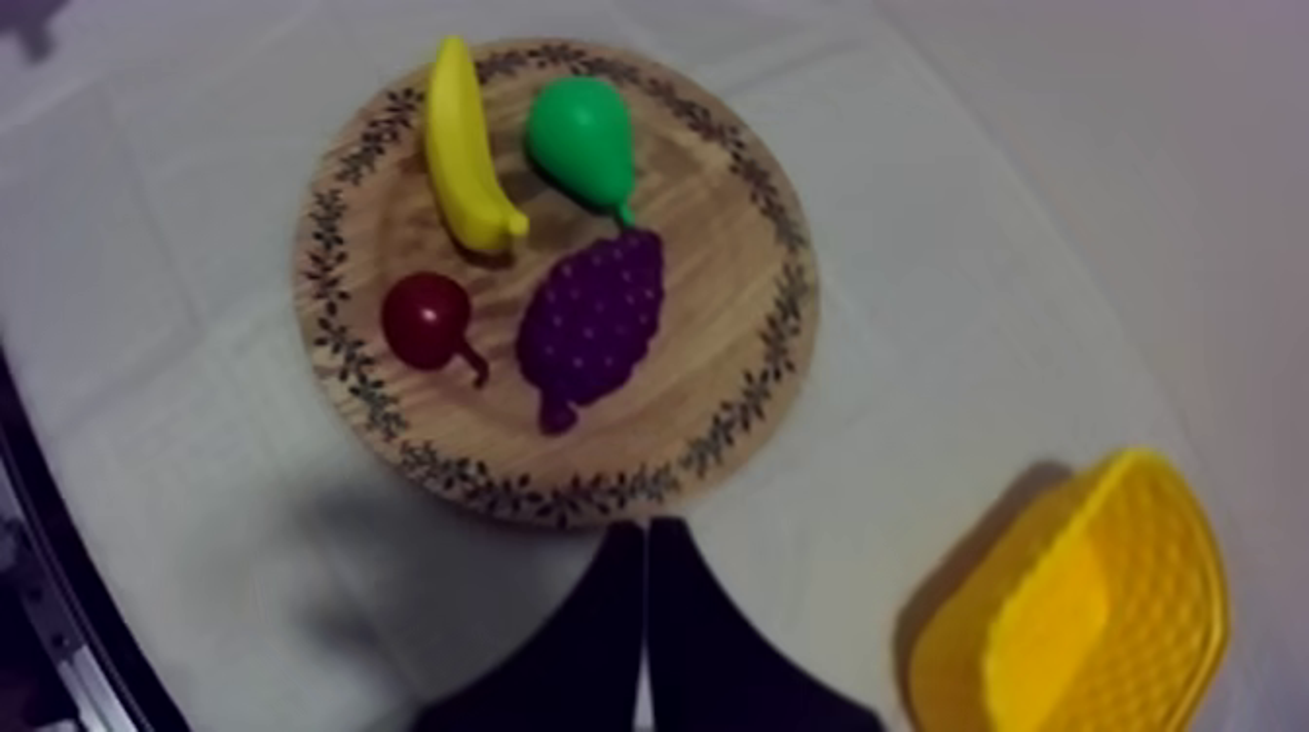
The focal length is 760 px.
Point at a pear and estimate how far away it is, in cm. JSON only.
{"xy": [581, 143], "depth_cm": 41.8}
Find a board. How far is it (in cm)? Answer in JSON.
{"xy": [725, 230], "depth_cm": 47.3}
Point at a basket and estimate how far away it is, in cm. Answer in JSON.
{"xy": [1091, 622], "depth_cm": 48.2}
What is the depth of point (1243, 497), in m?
0.559
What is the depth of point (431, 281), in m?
0.374
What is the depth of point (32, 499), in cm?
29.3
